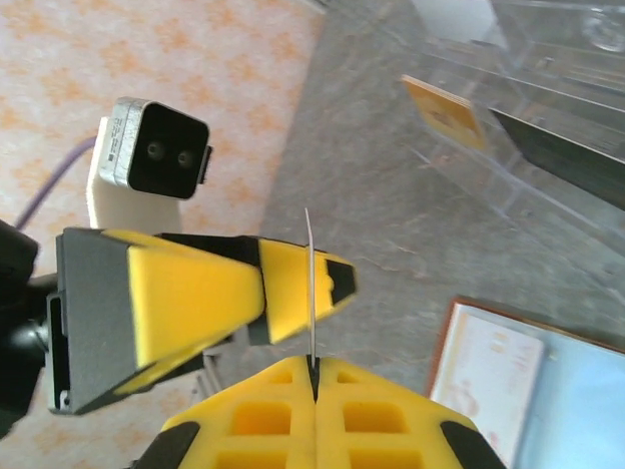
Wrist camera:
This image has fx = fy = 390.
(1) Which is farther from the spot the photo was taken from, the dark card near column 570, row 158 or the orange card near column 445, row 111?
Solution: The orange card
(2) Find the depth of the spot at column 345, row 454. No need to be exact.
Solution: 6 centimeters
(3) Kindly provide the distance between the spot at column 309, row 116 and the orange card near column 445, row 111. No need to be exact.
Solution: 37 centimeters
(4) Estimate depth: the spot at column 358, row 32. No need to be exact.
Solution: 55 centimeters
(5) Say how far the dark card near column 570, row 158 is from the spot at column 358, row 32. No need to be exact.
Solution: 44 centimeters
(6) how far the spot at column 345, row 454 from the spot at column 426, row 152
No need to be exact.
Solution: 34 centimeters
(7) how far away is the spot at column 439, row 282 from the camera in this shot
No need to be exact.
Solution: 31 centimeters
(8) I'm checking: the spot at column 309, row 116 further than 100 centimeters from the camera?
Solution: No
